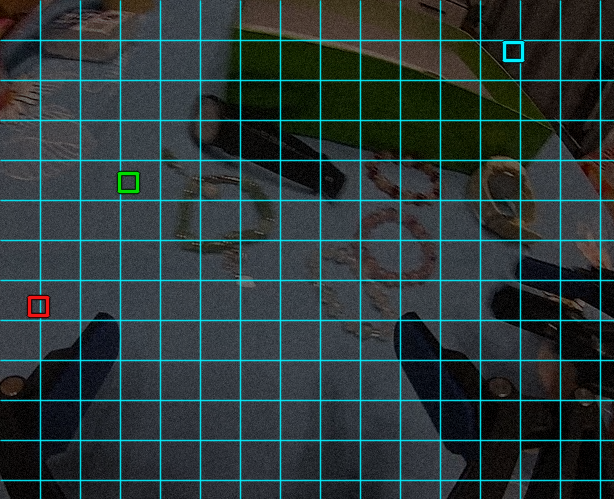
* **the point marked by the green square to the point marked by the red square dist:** 8.9 cm
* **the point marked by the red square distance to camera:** 12.4 cm
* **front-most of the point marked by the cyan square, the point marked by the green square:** The point marked by the green square
